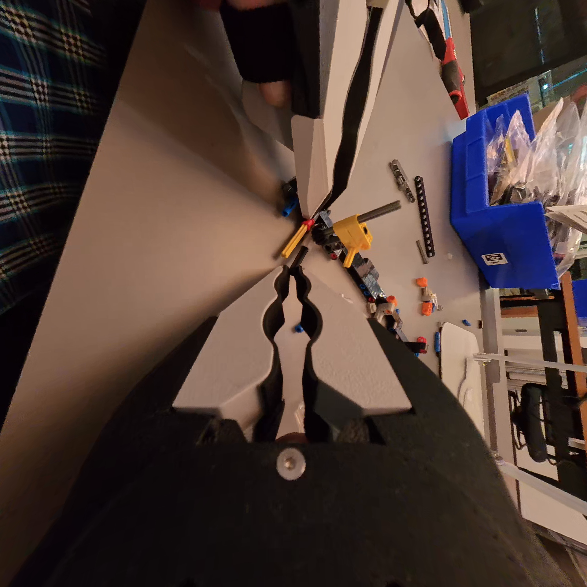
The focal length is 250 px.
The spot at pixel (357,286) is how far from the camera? 20.5 centimetres
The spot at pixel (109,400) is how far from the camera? 9.1 centimetres
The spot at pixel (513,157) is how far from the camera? 38.4 centimetres
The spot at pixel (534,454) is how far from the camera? 169.7 centimetres
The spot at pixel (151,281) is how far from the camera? 10.5 centimetres
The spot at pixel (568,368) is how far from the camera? 26.3 centimetres
